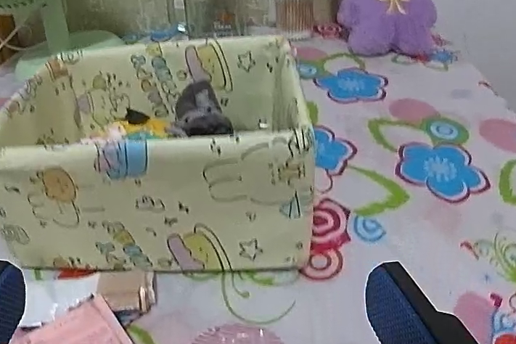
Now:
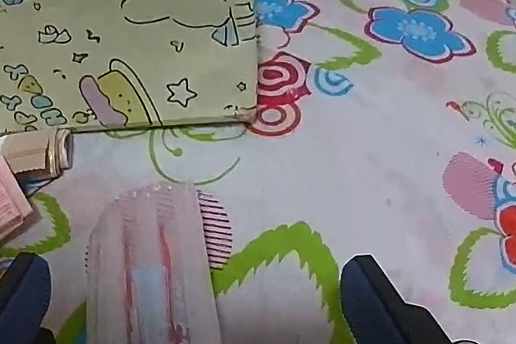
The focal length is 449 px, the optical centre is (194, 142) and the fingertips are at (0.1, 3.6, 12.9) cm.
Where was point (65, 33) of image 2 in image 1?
[160, 203]
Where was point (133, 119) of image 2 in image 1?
[208, 266]
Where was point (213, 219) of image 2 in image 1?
out of view
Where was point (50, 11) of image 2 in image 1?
[148, 187]
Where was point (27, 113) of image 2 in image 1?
[118, 256]
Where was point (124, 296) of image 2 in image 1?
out of view
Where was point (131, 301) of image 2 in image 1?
out of view
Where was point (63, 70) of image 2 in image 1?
[155, 229]
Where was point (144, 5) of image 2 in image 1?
[227, 188]
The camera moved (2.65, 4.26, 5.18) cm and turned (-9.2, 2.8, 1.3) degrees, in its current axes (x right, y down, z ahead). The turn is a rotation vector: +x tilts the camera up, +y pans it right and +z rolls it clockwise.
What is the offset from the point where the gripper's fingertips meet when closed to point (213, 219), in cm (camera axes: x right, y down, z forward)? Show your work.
Same point in image 1: out of view, so can't triangulate
Depth ≈ 17.8 cm
Right of the camera = (x − centre x) × depth / focal length = (213 − 194) × 17.8 / 449 = 0.8 cm
Down from the camera = (y − centre y) × depth / focal length = (219 − 142) × 17.8 / 449 = 3.1 cm
Offset = (right, down, depth) − fingertips = (0.8, 3.1, 17.8) − (0.1, 3.6, 12.9) = (0.7, -0.5, 4.9) cm
Between the fingers? no
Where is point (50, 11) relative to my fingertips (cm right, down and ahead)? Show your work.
Same point in image 1: (148, 187)
Lens distortion: too large to triangulate
Depth ≈ 17.8 cm
Right of the camera ≈ -6.1 cm
Down from the camera ≈ -5.5 cm
Offset = (right, down, depth) − fingertips = (-6.1, -5.5, 17.8) − (0.1, 3.6, 12.9) = (-6.2, -9.1, 4.9) cm
Between the fingers? no
